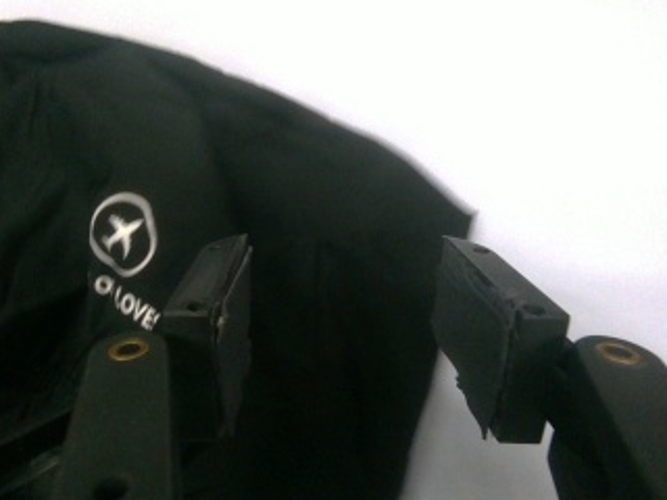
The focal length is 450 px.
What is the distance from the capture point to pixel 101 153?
178mm

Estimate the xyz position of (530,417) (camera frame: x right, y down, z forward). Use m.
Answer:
(0.032, 0.028, 0.078)

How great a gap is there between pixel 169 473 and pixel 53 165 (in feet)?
0.586

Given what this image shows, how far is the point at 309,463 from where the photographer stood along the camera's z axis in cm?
13.1

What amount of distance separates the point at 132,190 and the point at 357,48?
11.1cm

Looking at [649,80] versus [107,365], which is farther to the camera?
[649,80]

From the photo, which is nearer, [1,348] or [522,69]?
[1,348]

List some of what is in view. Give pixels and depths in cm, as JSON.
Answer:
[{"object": "small white aeroplane logo", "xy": [121, 232], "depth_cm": 16.1}, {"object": "cloth", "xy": [13, 157], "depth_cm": 18.3}]

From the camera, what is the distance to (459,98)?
18.1cm

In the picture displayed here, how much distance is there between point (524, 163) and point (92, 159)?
0.549 ft

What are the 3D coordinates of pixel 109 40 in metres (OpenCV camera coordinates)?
(-0.106, -0.099, 0.204)

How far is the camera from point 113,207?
0.165 m

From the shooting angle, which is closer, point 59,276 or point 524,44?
point 59,276

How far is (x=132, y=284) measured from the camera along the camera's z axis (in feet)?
0.507

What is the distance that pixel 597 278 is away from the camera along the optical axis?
0.146 metres

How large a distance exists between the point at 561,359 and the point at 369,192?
4.17 inches

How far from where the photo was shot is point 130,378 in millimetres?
60

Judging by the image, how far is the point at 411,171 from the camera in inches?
6.68
